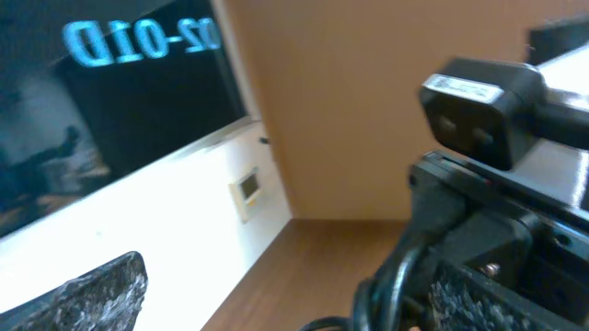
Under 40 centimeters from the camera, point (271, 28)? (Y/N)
N

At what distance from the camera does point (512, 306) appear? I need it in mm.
Somewhere near 65 millimeters.

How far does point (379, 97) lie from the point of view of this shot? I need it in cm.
It's about 80 centimeters away.

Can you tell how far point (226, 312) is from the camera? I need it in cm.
Maybe 74 centimeters.

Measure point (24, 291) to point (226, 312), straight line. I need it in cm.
About 42 centimeters apart.

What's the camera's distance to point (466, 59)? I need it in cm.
13 centimeters.

